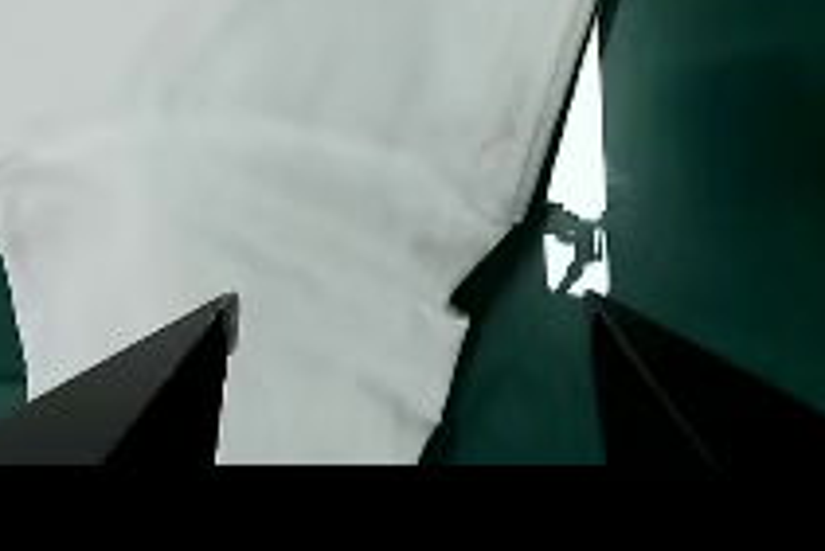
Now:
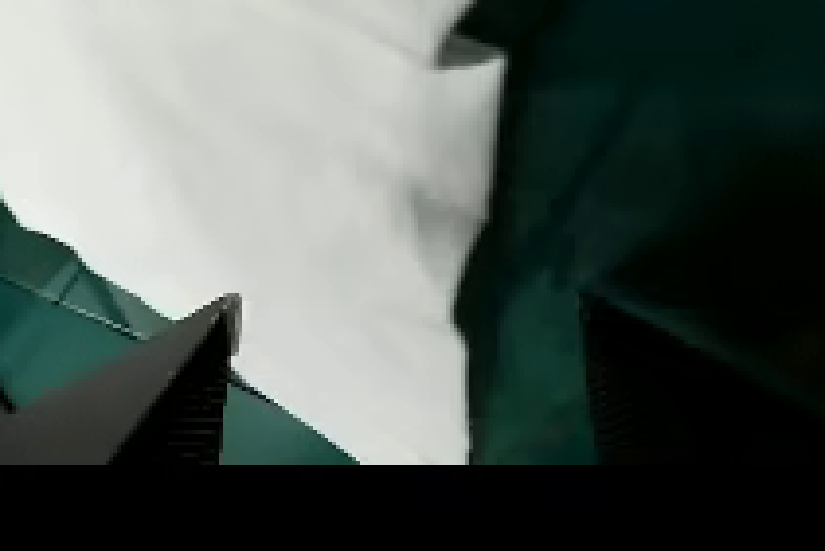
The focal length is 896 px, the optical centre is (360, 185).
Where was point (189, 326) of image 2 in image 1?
on the gripper
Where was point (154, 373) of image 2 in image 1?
on the gripper
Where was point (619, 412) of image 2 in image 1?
on the gripper
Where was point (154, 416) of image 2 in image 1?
on the gripper
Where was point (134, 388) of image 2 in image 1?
on the gripper
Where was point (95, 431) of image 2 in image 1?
on the gripper
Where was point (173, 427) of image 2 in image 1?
on the gripper
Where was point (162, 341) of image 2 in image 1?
on the gripper
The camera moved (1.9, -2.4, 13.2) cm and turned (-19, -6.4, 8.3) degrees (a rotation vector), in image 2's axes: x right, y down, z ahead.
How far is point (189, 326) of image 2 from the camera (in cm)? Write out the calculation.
Same point in image 1: it moves with the camera, so can't triangulate
Depth: about 14.9 cm
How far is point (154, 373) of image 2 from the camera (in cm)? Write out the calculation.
Same point in image 1: it moves with the camera, so can't triangulate
Depth: about 13.0 cm
